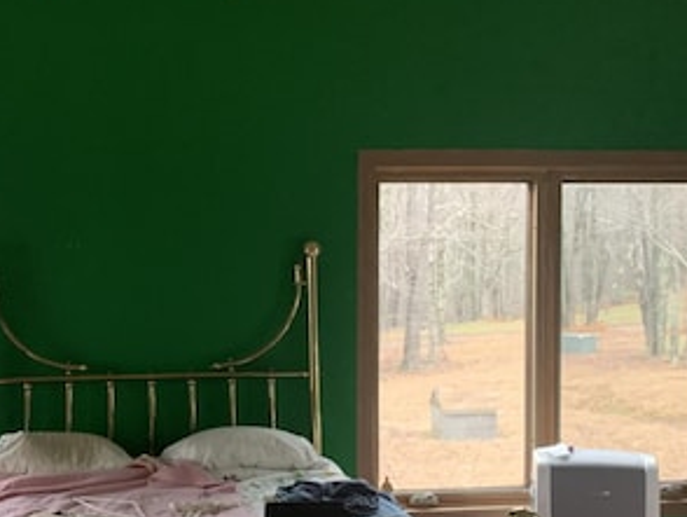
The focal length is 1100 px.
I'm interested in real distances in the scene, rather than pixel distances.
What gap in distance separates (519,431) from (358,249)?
110 cm

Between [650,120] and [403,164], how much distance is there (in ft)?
3.72

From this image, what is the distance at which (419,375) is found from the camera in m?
4.84

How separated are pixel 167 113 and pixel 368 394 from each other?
1451 millimetres

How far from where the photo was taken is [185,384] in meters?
4.48

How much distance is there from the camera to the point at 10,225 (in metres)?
4.31

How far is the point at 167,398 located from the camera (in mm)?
4461

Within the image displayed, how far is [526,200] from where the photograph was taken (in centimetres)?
498

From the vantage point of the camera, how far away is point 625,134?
5037 mm

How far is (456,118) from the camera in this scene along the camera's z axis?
15.8ft

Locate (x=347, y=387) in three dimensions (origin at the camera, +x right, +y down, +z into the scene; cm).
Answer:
(1, 55, 469)

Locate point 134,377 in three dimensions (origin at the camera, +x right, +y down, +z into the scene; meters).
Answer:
(-0.85, 0.48, 4.39)

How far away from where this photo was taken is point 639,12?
5.06 m

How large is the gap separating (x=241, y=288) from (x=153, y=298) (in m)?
0.37

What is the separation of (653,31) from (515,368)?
158cm

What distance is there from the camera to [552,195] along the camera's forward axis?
16.2 feet

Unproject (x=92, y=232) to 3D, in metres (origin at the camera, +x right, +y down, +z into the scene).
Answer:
(-1.02, -0.11, 4.40)

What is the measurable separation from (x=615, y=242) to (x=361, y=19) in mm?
1492
